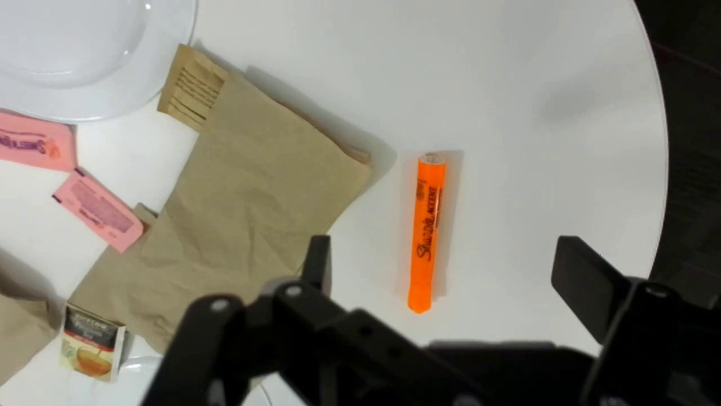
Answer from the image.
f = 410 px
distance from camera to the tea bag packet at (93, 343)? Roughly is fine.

333 mm

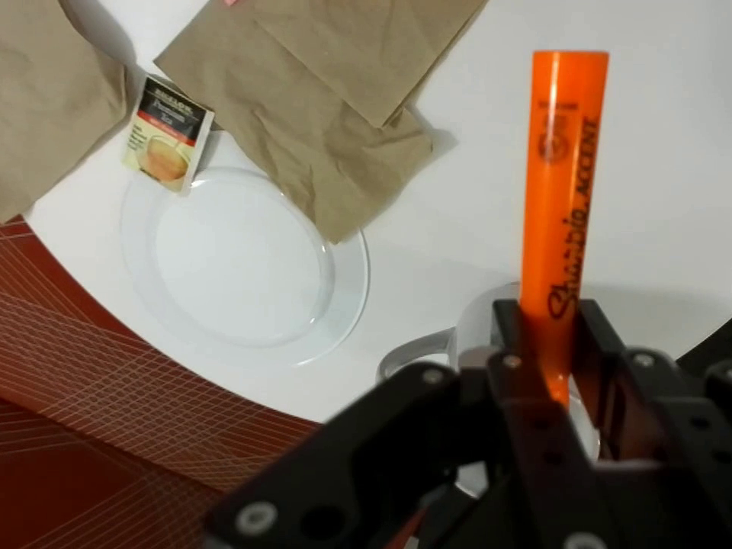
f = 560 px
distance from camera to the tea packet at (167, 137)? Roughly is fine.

363 mm

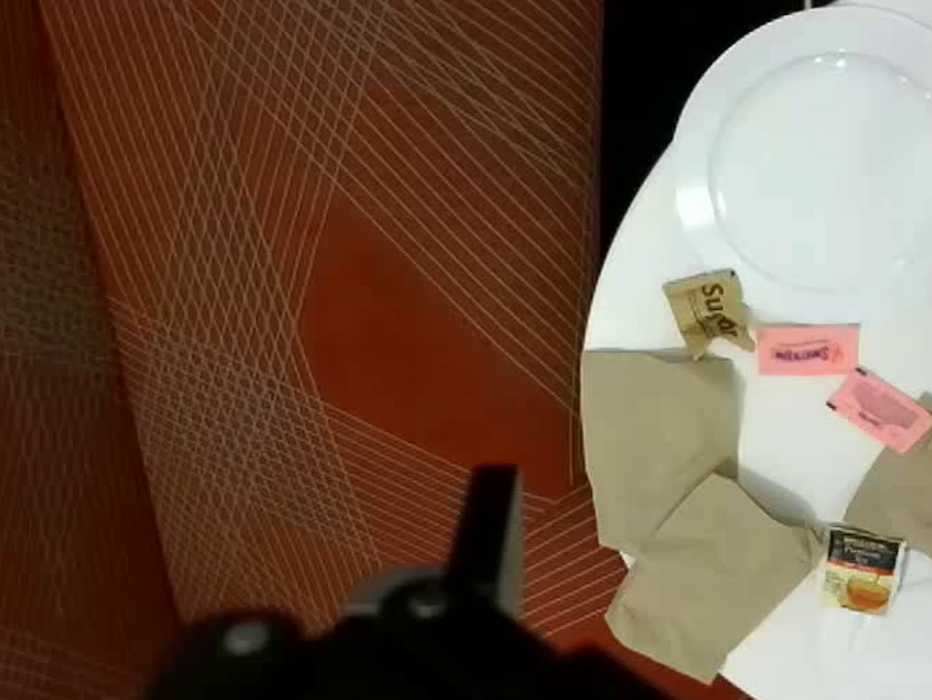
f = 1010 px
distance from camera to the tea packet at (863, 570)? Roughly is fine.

700 mm

